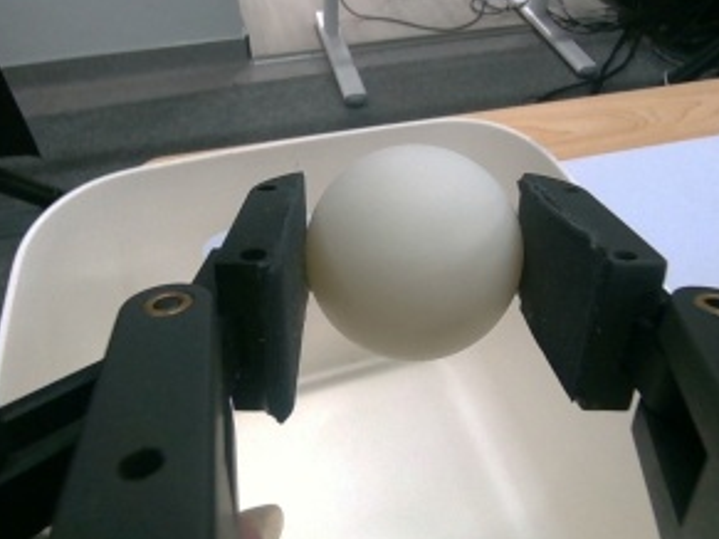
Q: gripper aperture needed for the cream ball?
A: 43 mm
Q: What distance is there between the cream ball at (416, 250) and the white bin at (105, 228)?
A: 134 mm
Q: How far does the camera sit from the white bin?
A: 189 mm
